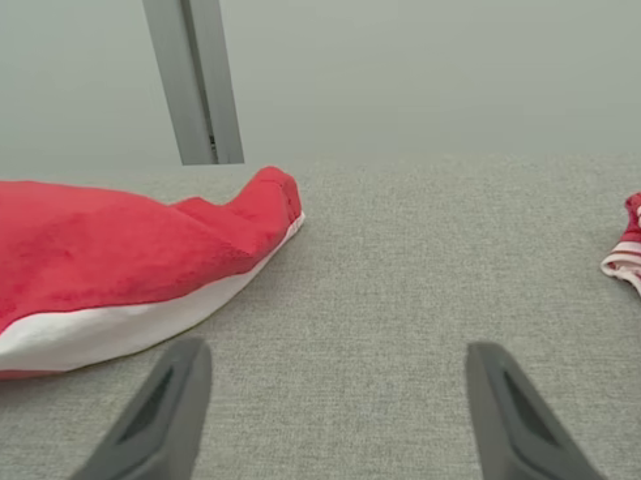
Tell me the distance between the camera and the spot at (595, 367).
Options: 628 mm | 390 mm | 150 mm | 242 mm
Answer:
242 mm
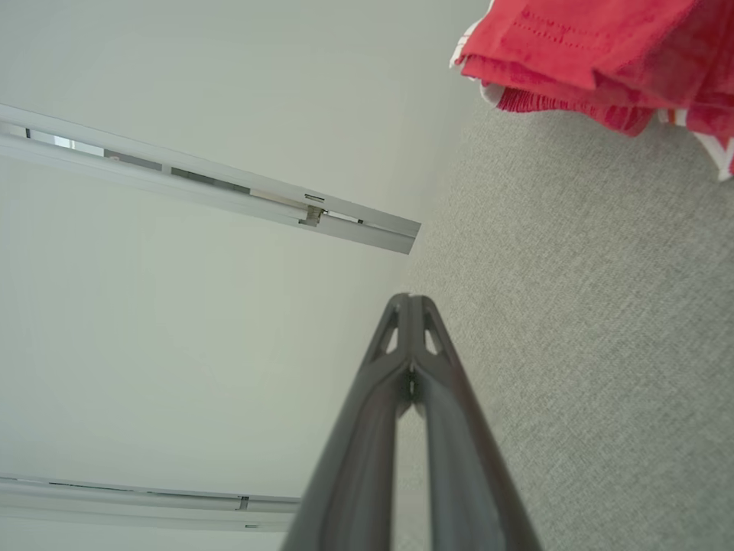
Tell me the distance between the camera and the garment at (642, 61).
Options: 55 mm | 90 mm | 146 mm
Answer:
90 mm
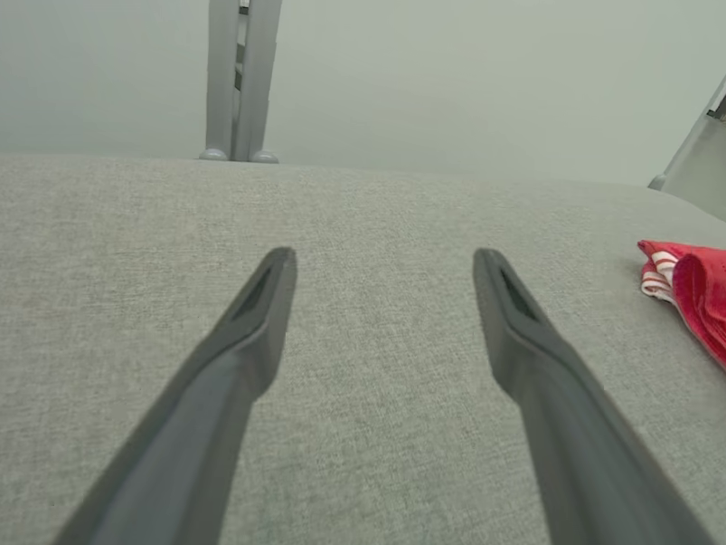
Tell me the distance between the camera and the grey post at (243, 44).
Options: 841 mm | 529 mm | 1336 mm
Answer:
529 mm
